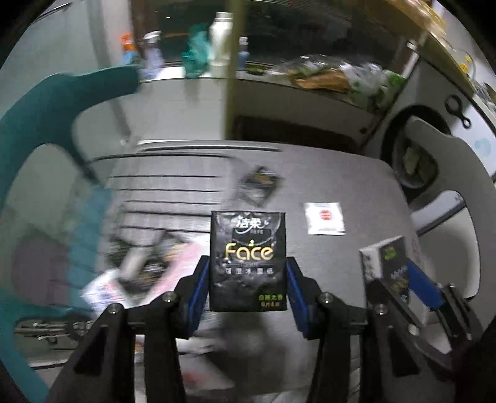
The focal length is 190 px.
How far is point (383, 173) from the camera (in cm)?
36.1
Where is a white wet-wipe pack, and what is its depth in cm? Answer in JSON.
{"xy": [324, 217], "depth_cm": 28.6}
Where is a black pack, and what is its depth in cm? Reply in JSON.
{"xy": [247, 241], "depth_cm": 12.2}
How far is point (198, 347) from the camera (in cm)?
18.7
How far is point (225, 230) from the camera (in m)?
0.123
